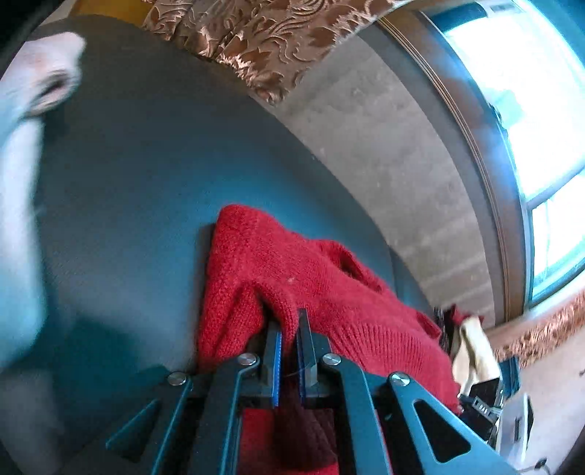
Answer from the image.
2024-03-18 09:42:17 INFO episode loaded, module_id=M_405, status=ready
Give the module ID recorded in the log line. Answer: M_405
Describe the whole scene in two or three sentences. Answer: A black gripper reaches in from the bottom of the tilted view over a crumpled red cloth lying on a dark, smooth surface. A light blue and white cloth is blurred at the left edge, and shiny brown patterned fabric hangs near the top. Bright light comes through a window at the upper right.
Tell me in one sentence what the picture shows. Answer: The picture shows a black gripper at a red cloth on a dark surface in a room with a bright window.
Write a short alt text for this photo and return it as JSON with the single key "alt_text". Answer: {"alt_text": "A black gripper over a crumpled red cloth on a dark surface, with a bright window in the background"}
camera to the point seen at (146, 190) distance pls
Use centimetres. Answer: 9.9 centimeters
